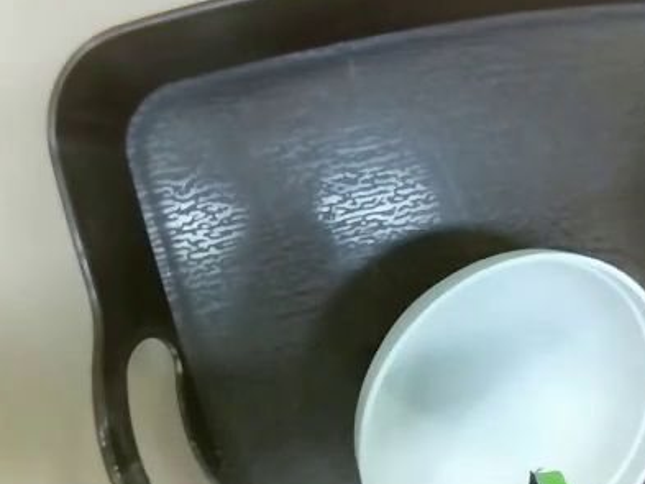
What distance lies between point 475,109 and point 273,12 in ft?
0.27

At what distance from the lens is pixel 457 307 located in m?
0.20

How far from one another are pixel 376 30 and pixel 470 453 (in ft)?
0.52

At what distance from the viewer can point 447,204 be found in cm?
21.5

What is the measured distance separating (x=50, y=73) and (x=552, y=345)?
0.20 metres

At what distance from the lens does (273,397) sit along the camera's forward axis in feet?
0.70

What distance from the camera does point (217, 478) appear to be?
214 mm

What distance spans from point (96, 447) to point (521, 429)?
16.2 centimetres

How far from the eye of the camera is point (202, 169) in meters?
0.20

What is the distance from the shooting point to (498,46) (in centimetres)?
21.1

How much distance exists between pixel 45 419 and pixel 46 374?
1.8 centimetres

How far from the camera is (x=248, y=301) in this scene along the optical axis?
0.677 feet

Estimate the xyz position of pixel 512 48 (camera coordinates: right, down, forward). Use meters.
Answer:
(0.072, -0.074, 0.211)

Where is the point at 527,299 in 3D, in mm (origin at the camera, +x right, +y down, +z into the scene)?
(73, 20, 203)

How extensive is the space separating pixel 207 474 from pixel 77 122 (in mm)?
137

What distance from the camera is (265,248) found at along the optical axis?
205 millimetres

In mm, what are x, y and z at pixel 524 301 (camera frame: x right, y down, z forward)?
(72, 20, 203)

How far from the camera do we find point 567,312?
205 millimetres
